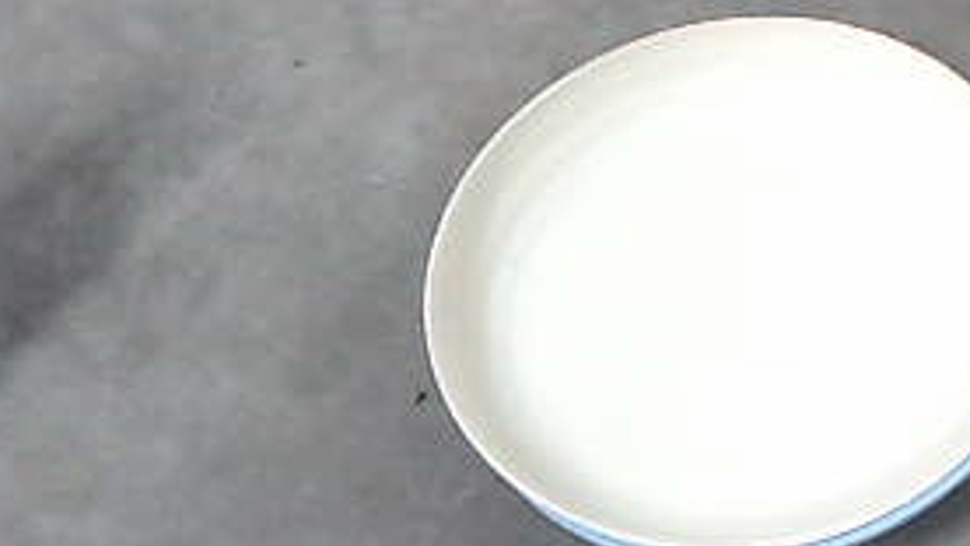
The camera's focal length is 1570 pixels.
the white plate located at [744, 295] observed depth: 517 mm
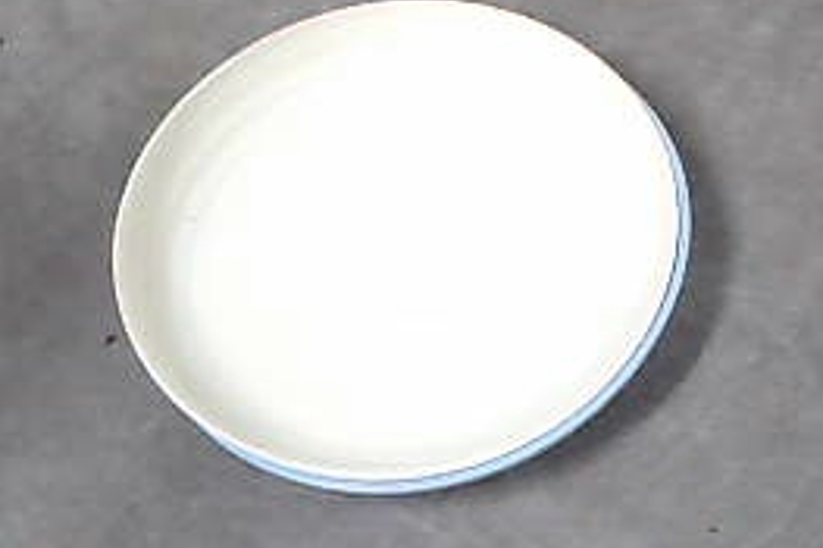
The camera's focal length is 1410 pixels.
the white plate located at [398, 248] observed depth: 517 mm
